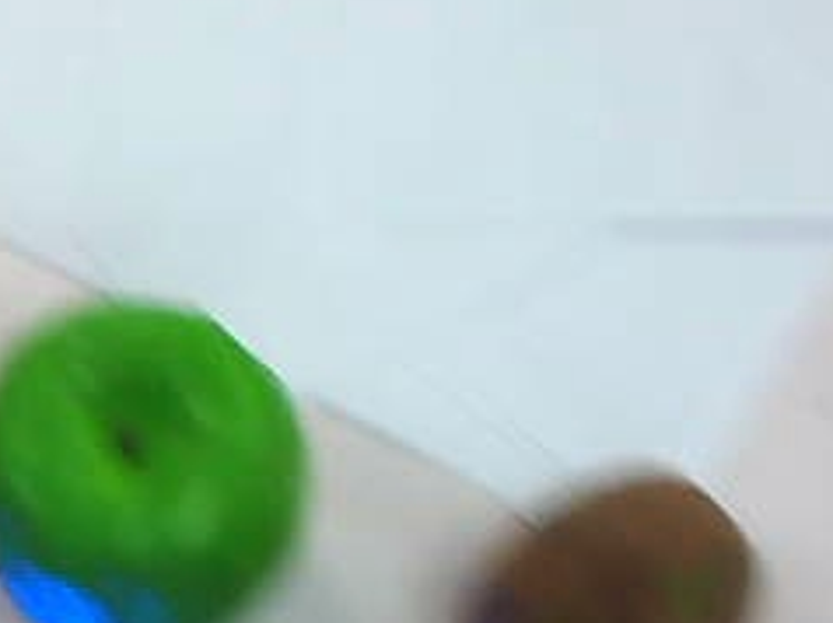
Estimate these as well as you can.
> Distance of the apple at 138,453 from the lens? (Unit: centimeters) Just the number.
35
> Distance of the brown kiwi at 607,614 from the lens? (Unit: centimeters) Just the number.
34
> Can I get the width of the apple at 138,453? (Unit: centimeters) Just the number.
8
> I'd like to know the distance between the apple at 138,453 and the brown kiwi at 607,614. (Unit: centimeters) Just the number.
11
